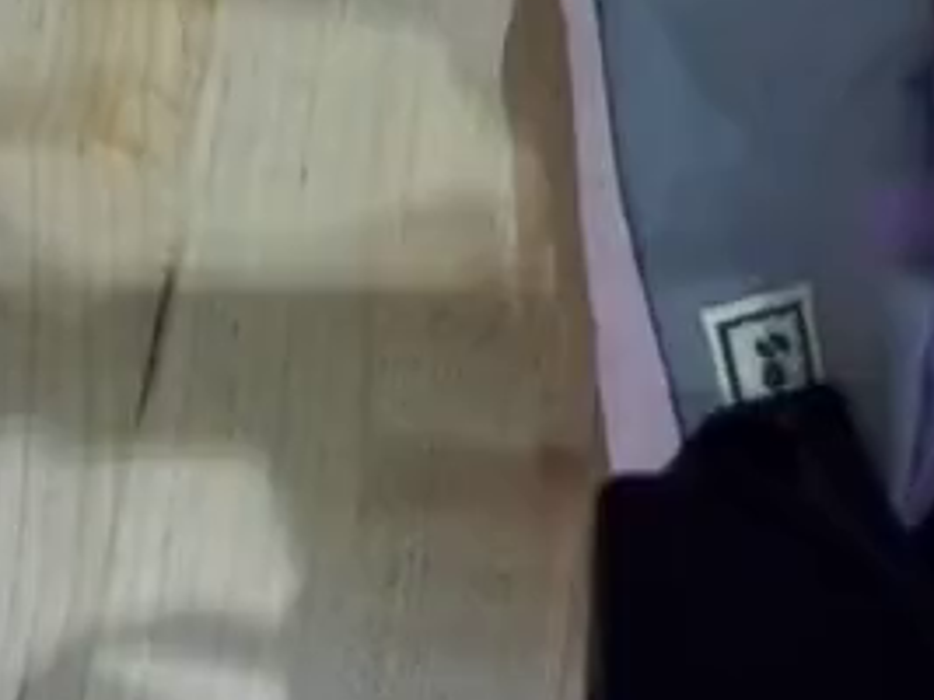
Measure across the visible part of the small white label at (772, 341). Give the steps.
True size ≈ 1.5 cm
Edges: (716, 356), (811, 332)
Apparent size = √((811 − 716)² + (356 − 332)²) = 98 px
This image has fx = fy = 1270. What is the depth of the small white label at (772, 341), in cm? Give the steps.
Distance from the camera = focal length × true size / apparent size = 1270 × 1.5 / 98 = 19.4 cm
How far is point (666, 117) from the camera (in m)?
0.206
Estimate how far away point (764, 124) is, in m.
0.197
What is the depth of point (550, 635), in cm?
26.4
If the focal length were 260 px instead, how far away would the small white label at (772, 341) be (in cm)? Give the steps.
Distance from the camera = focal length × true size / apparent size = 260 × 1.5 / 98 = 4.0 cm
